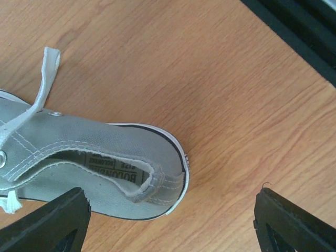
(1) At what distance from the camera does the surface at x=249, y=113 appear?
Solution: 14.7 cm.
(2) What margin of depth does the surface at x=144, y=77 have over the surface at x=39, y=163?
Solution: About 4.9 cm.
(3) What's the depth to the surface at x=135, y=12?
Solution: I'd say 17.3 cm.
(4) How far back from the lens is the surface at x=45, y=163?
Solution: Roughly 11.9 cm.
(5) How far away does the surface at x=97, y=174 sit from the point where this was shot?
Solution: Estimated at 11.4 cm.
(6) What's the 3D distance the surface at x=135, y=12 to the surface at x=249, y=113?
Solution: 12.5 cm
